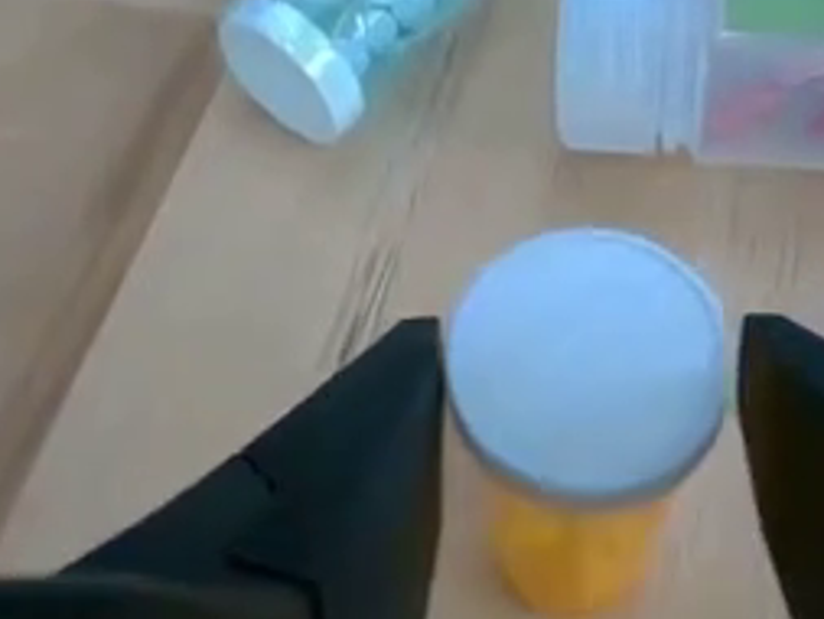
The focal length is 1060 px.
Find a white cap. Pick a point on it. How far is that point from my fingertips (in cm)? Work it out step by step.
Where the fingertips would meet: at (615, 359), depth ≈ 10.9 cm
White cap: at (587, 337), depth ≈ 9.5 cm
Ahead = object depth - fingertip depth = 9.5 - 10.9 = -1.4 cm
Right of the fingertips ≈ -0.4 cm
Down from the fingertips ≈ -0.4 cm
Straight-line distance = √(ahead² + right² + down²) = √((-1.4)² + (-0.4)² + (-0.4)²) = 1.5 cm
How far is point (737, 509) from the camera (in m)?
0.14
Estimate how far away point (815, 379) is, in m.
0.09
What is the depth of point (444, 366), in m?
0.10
